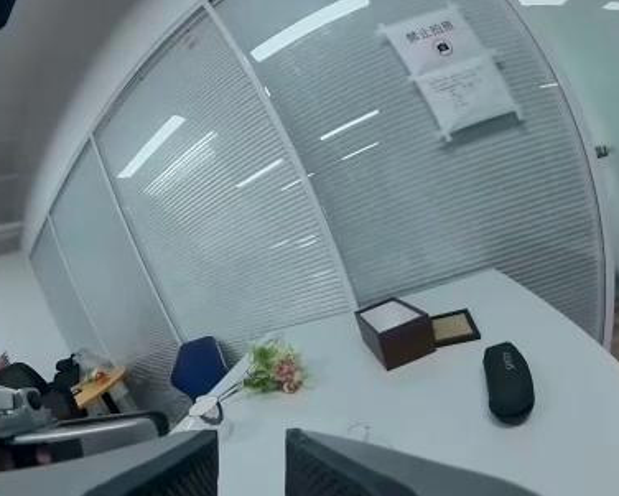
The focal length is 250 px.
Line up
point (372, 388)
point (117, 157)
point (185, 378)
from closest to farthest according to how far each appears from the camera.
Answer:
point (372, 388), point (185, 378), point (117, 157)

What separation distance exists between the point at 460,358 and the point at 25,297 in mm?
3938

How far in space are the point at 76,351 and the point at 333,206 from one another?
10.506ft

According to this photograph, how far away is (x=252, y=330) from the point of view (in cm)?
119.8

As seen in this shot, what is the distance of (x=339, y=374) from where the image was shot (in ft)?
1.907

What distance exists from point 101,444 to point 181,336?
1.498 metres

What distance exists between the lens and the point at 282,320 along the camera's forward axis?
3.761 ft

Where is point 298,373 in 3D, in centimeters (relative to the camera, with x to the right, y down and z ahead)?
(-1.7, 31.4, 58.1)

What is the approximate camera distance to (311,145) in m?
1.027

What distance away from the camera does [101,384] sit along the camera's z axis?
117.7cm

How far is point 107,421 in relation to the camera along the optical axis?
0.345 feet

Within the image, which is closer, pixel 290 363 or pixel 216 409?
pixel 216 409

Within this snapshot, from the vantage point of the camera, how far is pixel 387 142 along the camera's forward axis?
37.78 inches

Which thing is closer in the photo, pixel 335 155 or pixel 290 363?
pixel 290 363

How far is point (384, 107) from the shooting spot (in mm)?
944

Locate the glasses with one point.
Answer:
(356, 430)

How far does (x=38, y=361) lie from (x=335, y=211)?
11.462ft

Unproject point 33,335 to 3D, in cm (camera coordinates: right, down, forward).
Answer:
(-320.2, 83.9, 167.3)
